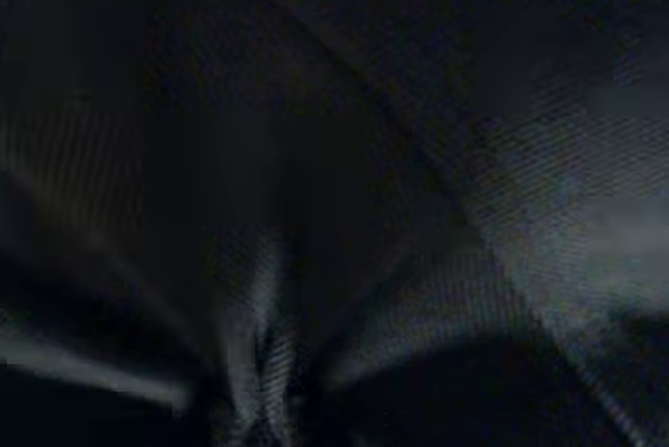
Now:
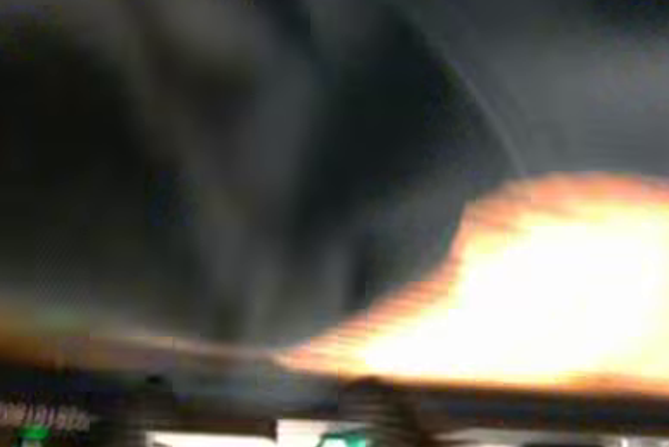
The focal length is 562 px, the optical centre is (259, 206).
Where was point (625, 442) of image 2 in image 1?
out of view
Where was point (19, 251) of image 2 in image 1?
out of view
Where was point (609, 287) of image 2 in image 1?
out of view
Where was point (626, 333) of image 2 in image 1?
out of view
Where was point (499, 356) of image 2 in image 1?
out of view
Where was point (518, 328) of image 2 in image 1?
out of view
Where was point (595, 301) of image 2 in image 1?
out of view
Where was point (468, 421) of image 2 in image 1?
out of view
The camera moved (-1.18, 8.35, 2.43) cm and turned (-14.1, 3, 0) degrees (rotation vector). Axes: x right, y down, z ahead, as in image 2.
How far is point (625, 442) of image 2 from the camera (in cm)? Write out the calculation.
Same point in image 1: out of view, so can't triangulate
Depth by eye ~ 26.7 cm
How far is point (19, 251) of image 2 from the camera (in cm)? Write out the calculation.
Same point in image 1: out of view, so can't triangulate
Depth by eye ~ 17.6 cm
